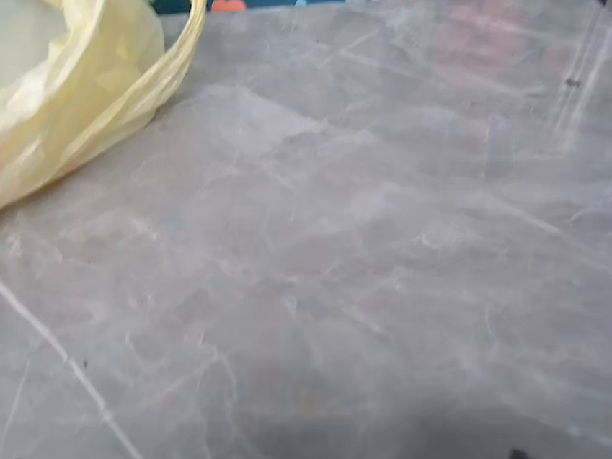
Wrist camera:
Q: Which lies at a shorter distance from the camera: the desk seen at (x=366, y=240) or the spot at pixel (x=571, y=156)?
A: The desk seen at (x=366, y=240), it seems.
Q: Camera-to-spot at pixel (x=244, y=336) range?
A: 213 millimeters or so.
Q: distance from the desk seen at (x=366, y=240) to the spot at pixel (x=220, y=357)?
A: Straight line: 91 millimeters.
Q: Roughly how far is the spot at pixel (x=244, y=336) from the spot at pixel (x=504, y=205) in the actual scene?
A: I get 150 millimeters.
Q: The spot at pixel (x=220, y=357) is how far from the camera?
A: I'd estimate 206 millimeters.
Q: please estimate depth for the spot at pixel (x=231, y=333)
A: The depth is 213 millimeters.
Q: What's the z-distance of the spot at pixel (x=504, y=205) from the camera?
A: Maybe 266 millimeters.
